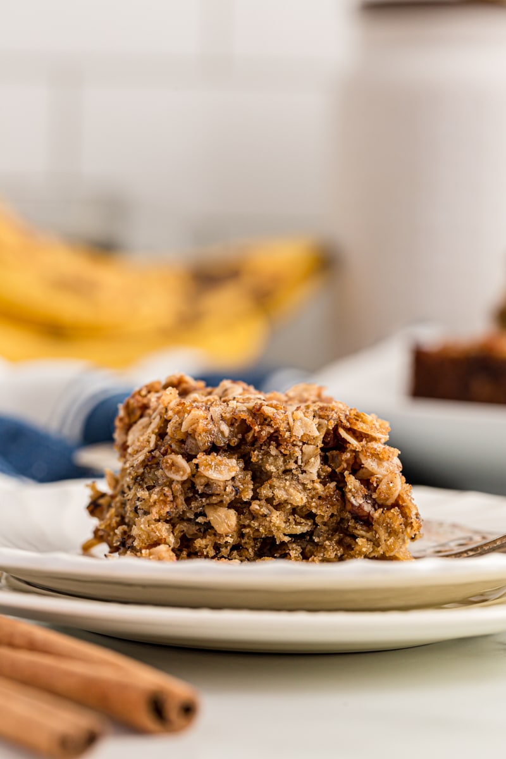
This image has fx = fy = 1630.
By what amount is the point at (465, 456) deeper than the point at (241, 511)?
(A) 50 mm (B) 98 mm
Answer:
(B)
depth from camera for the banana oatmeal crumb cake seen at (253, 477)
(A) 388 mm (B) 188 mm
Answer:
(A)
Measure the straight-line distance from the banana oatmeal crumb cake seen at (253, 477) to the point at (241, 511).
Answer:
8 mm
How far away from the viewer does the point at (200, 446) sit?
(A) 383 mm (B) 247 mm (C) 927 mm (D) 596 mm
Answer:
(A)
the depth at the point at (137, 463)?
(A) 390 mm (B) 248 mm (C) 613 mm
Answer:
(A)
